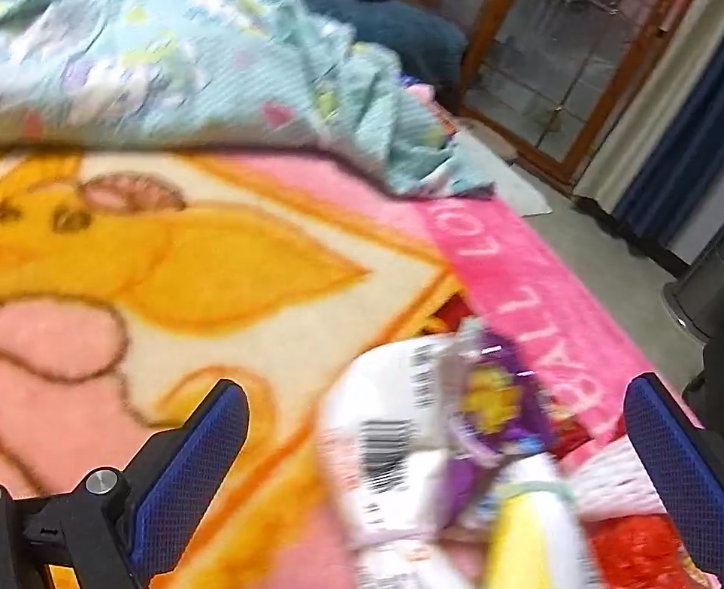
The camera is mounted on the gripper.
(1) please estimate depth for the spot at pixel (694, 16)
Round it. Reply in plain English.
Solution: The spot at pixel (694, 16) sits 1.3 m from the camera.
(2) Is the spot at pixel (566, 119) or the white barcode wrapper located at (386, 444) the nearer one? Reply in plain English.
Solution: Comparing how far the spot at pixel (566, 119) and the white barcode wrapper located at (386, 444) are from the camera, the nearer is the white barcode wrapper located at (386, 444).
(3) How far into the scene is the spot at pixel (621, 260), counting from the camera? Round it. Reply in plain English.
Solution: The distance from the camera to the spot at pixel (621, 260) is 1.8 m.
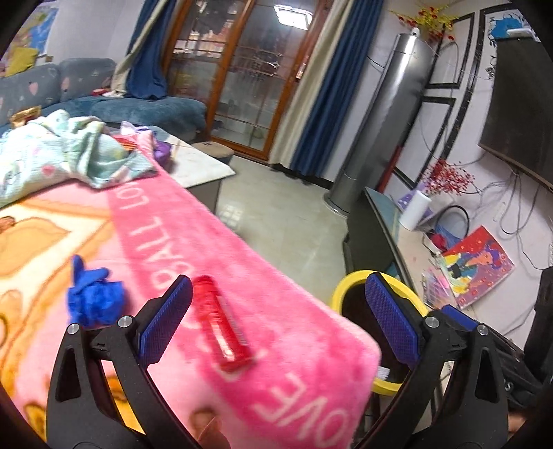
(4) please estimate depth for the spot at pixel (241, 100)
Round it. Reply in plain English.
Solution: The spot at pixel (241, 100) sits 2.1 m from the camera.
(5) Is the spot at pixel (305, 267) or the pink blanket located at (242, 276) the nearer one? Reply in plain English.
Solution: Comparing how far the spot at pixel (305, 267) and the pink blanket located at (242, 276) are from the camera, the nearer is the pink blanket located at (242, 276).
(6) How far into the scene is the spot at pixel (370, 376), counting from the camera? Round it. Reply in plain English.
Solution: The distance from the camera to the spot at pixel (370, 376) is 0.2 m.
